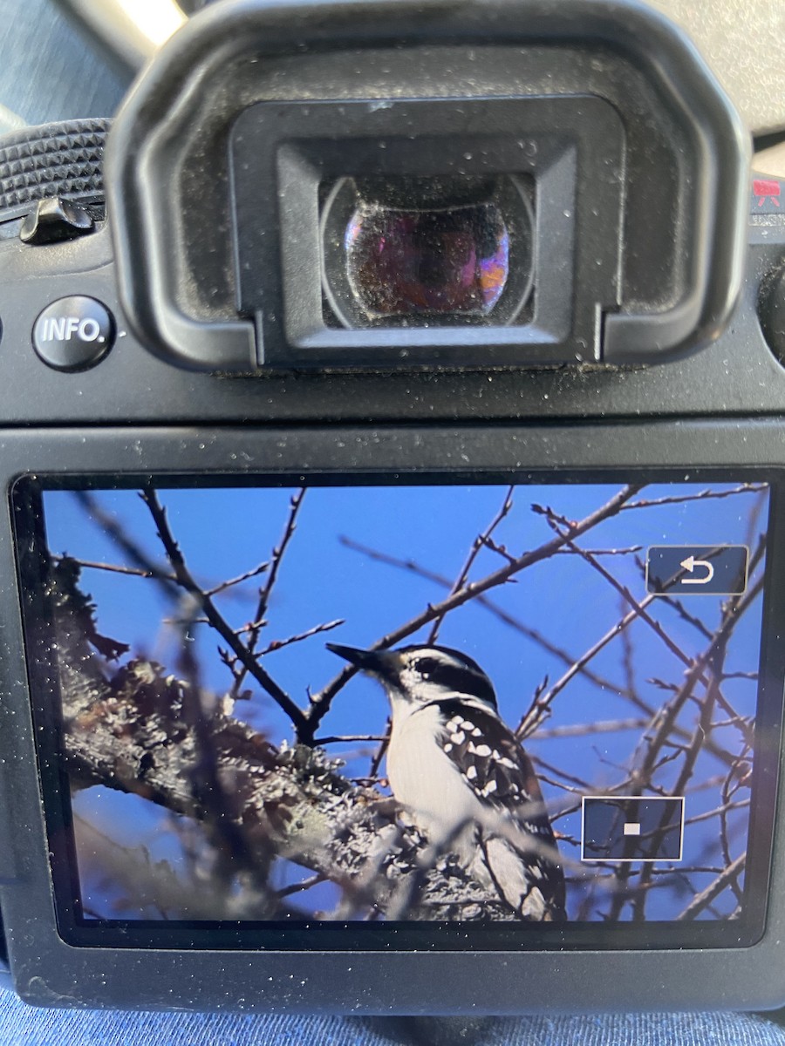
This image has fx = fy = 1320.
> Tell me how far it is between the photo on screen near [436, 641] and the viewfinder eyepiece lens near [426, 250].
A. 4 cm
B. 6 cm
A
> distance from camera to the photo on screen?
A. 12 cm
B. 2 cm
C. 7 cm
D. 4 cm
A
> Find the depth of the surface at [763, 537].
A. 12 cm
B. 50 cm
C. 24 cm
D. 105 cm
A
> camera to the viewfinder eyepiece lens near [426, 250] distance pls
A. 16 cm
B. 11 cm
B
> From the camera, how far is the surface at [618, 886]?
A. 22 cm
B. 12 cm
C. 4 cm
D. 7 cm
B
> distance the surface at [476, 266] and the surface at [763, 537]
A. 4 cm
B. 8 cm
A
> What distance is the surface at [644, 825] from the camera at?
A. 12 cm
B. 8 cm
A
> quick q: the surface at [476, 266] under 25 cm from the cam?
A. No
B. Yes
B
